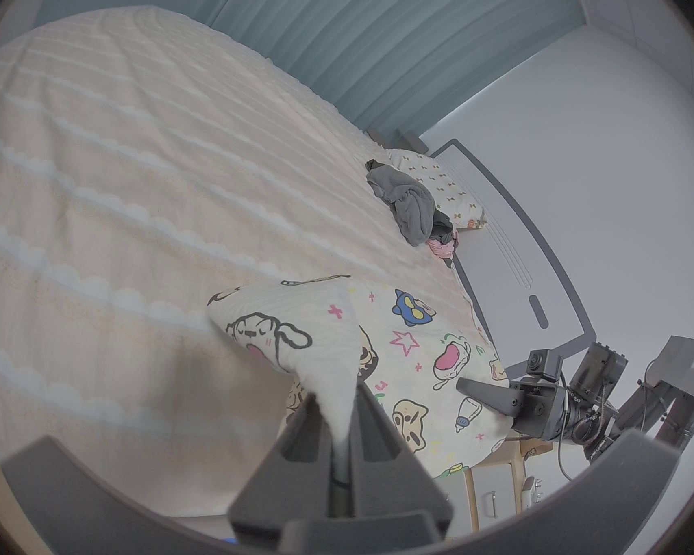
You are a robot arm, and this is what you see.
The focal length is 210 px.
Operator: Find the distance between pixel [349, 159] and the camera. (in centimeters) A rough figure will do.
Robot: Around 61 cm.
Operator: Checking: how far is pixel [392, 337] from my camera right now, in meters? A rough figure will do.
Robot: Around 0.16 m.
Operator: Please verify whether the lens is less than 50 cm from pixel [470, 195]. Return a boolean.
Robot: False
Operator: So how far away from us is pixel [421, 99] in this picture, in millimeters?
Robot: Around 1268 mm.
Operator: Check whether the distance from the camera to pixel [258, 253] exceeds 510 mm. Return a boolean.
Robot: False
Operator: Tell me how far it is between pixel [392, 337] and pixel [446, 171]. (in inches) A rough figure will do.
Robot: Around 58 in.
